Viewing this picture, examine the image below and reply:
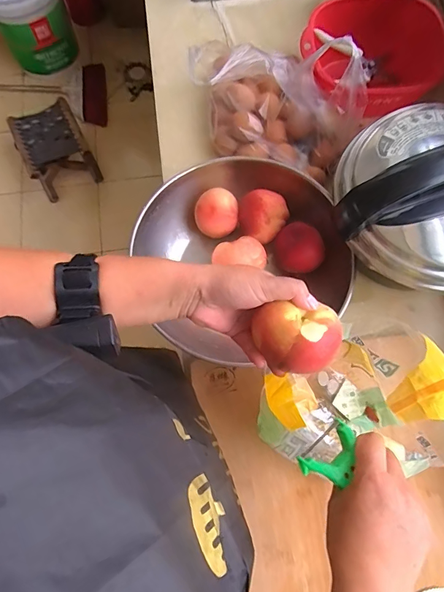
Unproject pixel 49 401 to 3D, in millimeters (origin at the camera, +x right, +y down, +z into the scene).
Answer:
(-79, 48, 181)

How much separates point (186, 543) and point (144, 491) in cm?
3.5

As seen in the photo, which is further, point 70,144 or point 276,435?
point 70,144

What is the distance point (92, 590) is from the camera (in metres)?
0.151

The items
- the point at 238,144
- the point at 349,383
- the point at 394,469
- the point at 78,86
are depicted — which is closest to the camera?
the point at 394,469

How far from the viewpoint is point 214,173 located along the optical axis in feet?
1.952

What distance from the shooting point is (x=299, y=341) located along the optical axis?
1.129 ft

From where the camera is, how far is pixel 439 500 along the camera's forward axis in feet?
1.700

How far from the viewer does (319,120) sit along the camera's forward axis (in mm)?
608

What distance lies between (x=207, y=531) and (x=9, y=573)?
106 millimetres

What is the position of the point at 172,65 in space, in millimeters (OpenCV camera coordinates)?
(-92, -429, 739)

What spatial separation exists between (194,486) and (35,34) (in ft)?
5.764

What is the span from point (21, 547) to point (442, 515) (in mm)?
546

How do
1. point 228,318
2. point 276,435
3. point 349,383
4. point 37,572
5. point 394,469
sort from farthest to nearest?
point 349,383 > point 276,435 > point 228,318 > point 394,469 > point 37,572

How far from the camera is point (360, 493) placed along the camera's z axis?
31.1 cm

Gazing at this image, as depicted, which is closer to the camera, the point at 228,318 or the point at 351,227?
the point at 228,318

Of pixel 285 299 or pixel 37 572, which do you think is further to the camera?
pixel 285 299

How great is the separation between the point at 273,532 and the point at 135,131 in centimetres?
165.0

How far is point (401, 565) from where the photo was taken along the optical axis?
0.287 metres

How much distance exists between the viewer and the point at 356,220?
1.518ft

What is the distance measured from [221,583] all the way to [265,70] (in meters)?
0.618

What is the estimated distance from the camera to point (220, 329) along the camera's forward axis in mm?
390

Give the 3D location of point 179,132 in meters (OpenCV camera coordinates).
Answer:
(-0.077, -0.294, 0.714)
